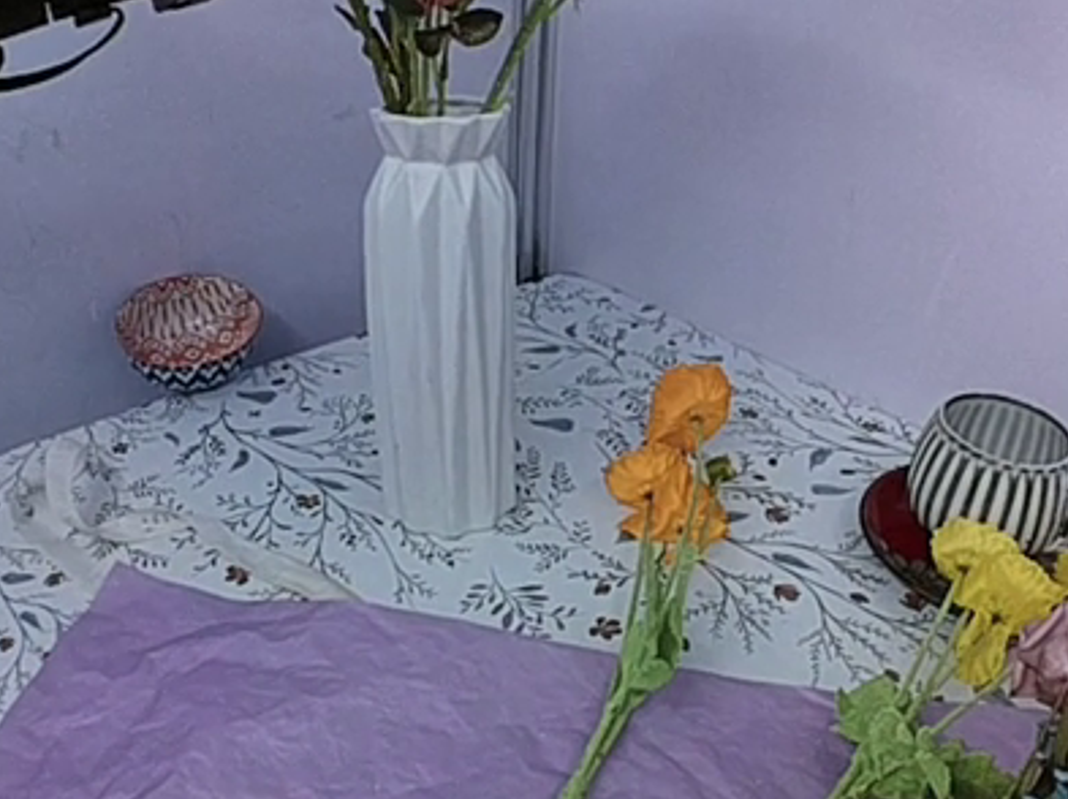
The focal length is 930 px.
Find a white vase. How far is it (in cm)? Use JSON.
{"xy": [438, 210], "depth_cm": 43.3}
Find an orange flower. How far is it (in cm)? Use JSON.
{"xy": [691, 403], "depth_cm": 57.3}
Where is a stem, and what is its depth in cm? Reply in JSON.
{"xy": [843, 797], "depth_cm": 34.9}
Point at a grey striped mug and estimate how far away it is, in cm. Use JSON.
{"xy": [993, 457], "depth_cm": 48.2}
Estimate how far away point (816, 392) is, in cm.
71.6
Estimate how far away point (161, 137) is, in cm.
62.7
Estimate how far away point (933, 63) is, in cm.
56.8
